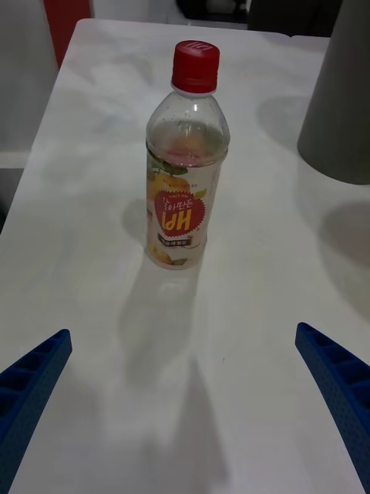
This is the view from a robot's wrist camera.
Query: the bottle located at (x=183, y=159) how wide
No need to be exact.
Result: 62 millimeters
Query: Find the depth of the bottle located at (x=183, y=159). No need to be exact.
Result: 225 millimeters
